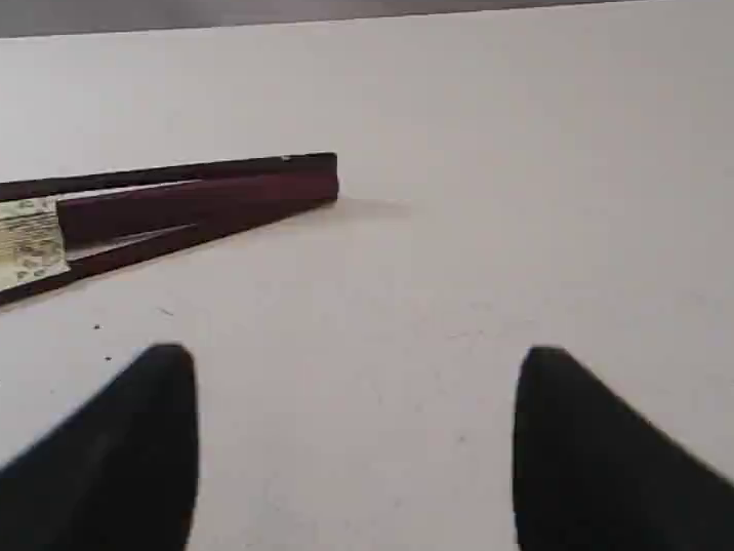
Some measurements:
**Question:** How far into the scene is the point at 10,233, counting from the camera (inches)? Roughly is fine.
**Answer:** Approximately 18 in.

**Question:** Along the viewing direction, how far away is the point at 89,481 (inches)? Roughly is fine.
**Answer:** Approximately 3 in.

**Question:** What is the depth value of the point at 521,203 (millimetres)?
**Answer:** Approximately 468 mm.

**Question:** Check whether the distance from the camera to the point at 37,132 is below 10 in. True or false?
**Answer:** False.

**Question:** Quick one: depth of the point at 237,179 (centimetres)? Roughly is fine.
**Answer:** Approximately 45 cm.

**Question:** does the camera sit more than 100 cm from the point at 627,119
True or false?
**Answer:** False.

